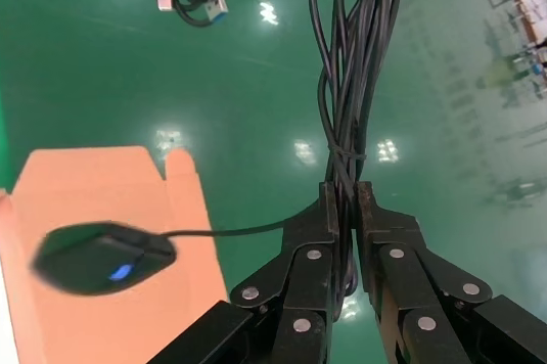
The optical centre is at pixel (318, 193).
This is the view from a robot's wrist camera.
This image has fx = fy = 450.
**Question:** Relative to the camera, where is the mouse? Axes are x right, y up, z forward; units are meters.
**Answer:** -0.240, -0.070, 0.482

